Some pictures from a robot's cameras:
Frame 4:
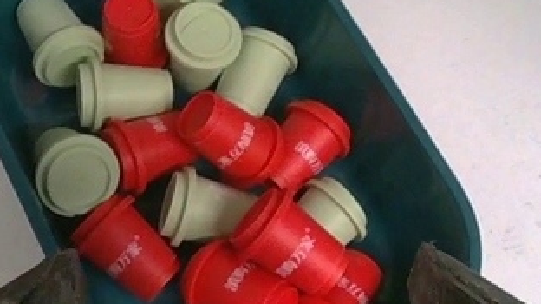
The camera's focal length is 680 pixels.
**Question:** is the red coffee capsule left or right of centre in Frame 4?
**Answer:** left

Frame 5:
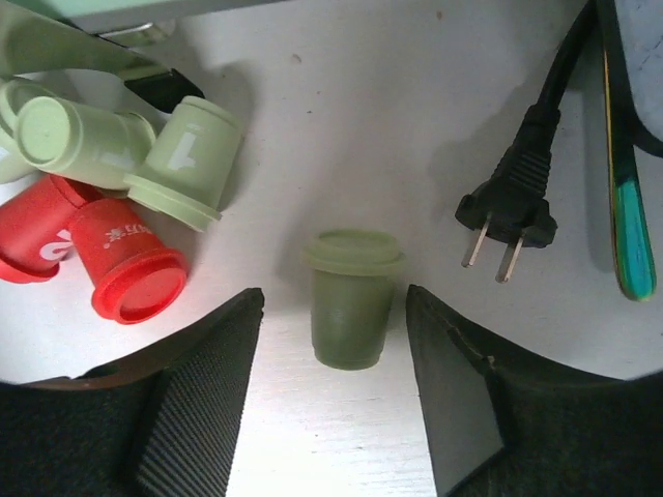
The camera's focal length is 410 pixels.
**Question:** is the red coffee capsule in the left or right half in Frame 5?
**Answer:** left

